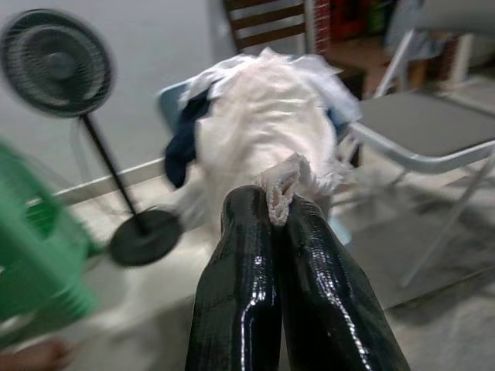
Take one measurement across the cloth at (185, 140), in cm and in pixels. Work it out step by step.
Real size ≈ 20.3 cm
Opposite edges: (169, 179), (208, 88)
Size in the image = √((208 - 169)² + (179 - 88)²) = 99 px
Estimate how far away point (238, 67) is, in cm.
62.3
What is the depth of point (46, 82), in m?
0.826
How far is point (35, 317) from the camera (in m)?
1.028
